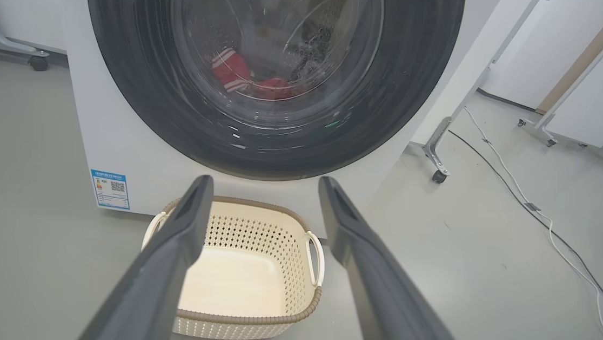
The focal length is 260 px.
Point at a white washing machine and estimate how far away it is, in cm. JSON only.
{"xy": [260, 56], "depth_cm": 45.5}
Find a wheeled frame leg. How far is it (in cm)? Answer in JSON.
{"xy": [442, 174], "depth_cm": 106.6}
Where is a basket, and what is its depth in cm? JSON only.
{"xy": [252, 285], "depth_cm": 53.1}
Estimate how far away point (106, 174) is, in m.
0.49
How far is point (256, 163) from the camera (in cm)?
43.6
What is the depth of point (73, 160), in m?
0.66
